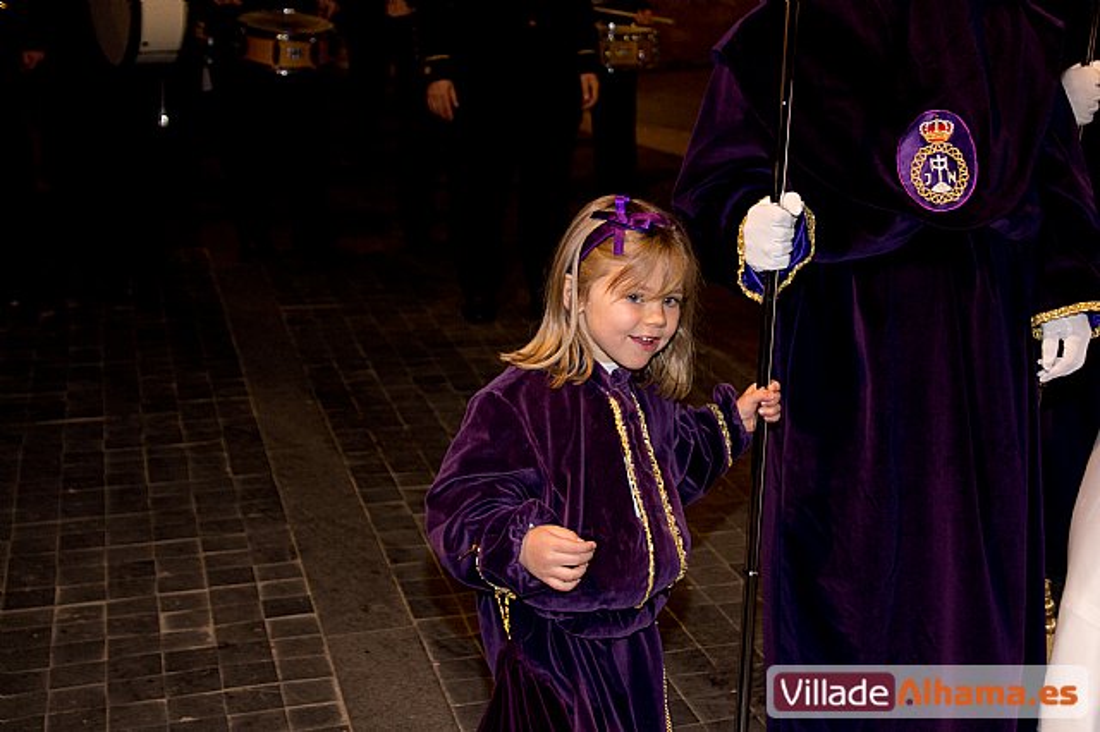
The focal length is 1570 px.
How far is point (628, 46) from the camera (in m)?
9.180
